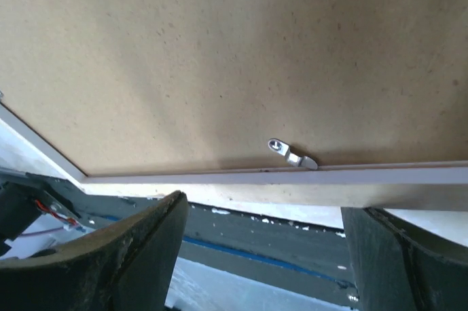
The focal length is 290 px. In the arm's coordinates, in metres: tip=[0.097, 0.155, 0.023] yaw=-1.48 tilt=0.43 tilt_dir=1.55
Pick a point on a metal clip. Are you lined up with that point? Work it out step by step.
Metal clip: at (278, 146)
Where the gripper would land: (264, 193)
Gap right in the image ≈ 0.004 m
Gap up in the image ≈ 0.029 m
Image right, in the arm's axes = (cos(yaw), sin(yaw)) = (cos(-1.48), sin(-1.48)) = (0.091, -0.996)
Image up, in the arm's axes = (-sin(yaw), cos(yaw)) = (0.996, 0.091)
Move = gap right × image right + gap up × image up = 0.004 × (0.091, -0.996) + 0.029 × (0.996, 0.091) = (0.029, -0.001) m
New position = tip + move = (0.097, 0.155) + (0.029, -0.001) = (0.126, 0.154) m
Length of the move = √(0.029² + (-0.001)²) = 0.029 m
Lined up (within 0.02 m)? 0.029 ≥ 0.02, so no
